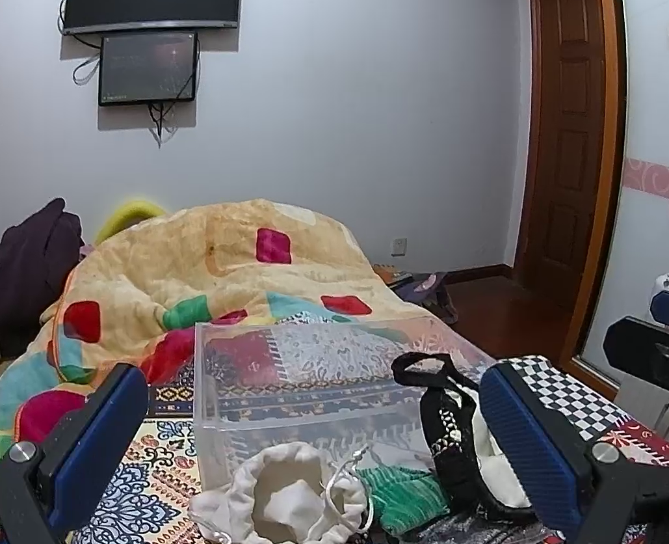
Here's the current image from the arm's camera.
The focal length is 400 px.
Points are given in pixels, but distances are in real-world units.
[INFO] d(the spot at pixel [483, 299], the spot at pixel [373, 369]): 185.2 centimeters
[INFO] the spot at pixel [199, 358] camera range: 28.9 centimeters
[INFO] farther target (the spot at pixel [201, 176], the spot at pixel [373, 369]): The spot at pixel [201, 176]
